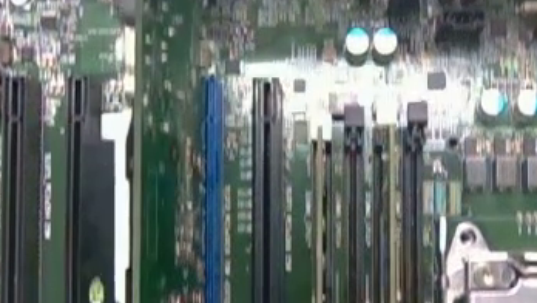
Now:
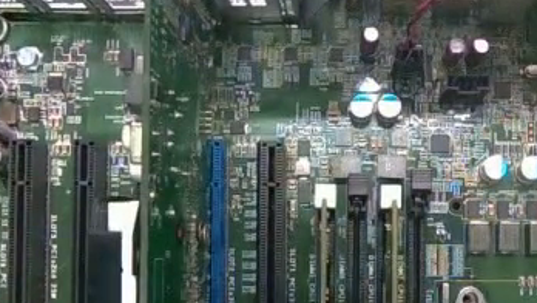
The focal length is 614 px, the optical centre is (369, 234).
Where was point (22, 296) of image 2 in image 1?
[16, 230]
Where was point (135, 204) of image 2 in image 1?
[128, 113]
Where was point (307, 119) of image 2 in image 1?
[303, 58]
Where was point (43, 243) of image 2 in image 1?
[37, 181]
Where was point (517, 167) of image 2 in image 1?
[514, 103]
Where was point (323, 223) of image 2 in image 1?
[319, 155]
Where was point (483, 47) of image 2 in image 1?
out of view
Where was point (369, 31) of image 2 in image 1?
out of view
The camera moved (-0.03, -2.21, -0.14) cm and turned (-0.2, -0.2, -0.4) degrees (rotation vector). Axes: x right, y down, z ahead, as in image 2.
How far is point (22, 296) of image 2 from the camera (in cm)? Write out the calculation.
In image 1: (16, 230)
Lens distortion: small
Without the rotation = (16, 230) rotated by (0.2, 0.2, 0.4) degrees = (19, 225)
Parallax in y = 225 - 296 = -71 px
Pixels from centre = 225 - 234 = -9 px
Depth = (focal length · move down - pixels from centre · move ahead) / parallax = (614 · (-2.21) - (-9) · (-0.14)) / (-71) = (-1356.94 - 1.26) / (-71) = -1358.2 / (-71) = 19.1 cm
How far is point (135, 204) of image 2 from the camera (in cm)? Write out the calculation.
In image 1: (128, 113)
Lens distortion: small
Without the rotation = (128, 113) rotated by (0.2, 0.2, 0.4) degrees = (131, 109)
Parallax in y = 109 - 204 = -95 px
Pixels from centre = 109 - 234 = -125 px
Depth = (focal length · move down - pixels from centre · move ahead) / parallax = (614 · (-2.21) - (-125) · (-0.14)) / (-95) = (-1356.94 - 17.5) / (-95) = -1374.44 / (-95) = 14.5 cm
